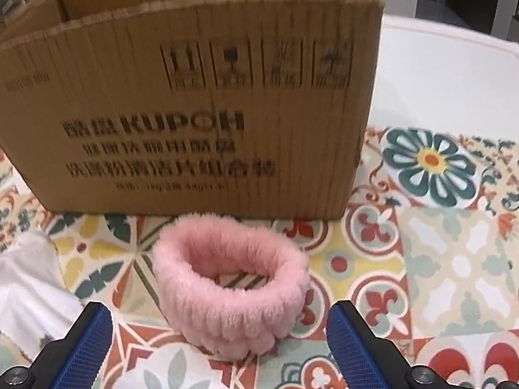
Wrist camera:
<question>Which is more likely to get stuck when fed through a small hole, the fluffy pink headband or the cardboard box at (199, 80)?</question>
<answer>the cardboard box</answer>
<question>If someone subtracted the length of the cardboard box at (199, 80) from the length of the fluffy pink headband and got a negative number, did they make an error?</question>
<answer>no</answer>
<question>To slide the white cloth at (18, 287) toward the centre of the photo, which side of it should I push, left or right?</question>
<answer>left</answer>
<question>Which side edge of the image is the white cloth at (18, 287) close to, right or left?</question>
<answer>left</answer>
